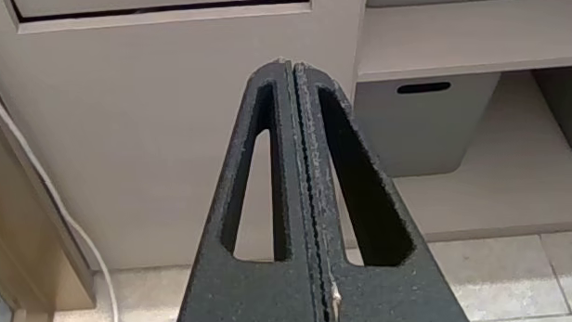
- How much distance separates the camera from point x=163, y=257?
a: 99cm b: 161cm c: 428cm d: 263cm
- a
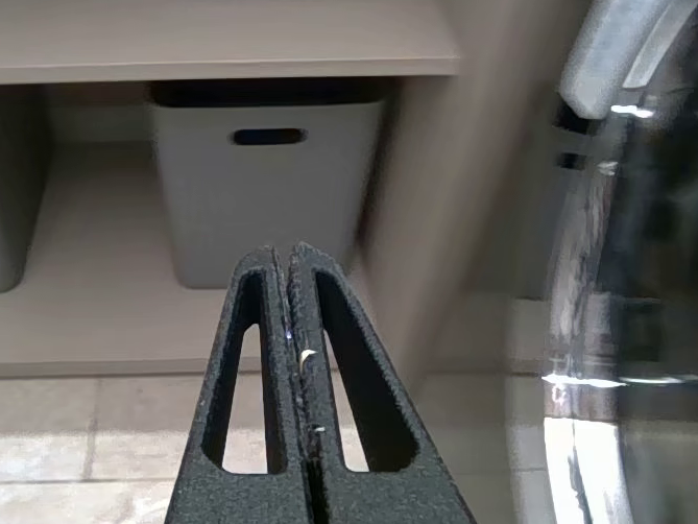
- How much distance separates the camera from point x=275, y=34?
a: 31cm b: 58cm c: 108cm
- b
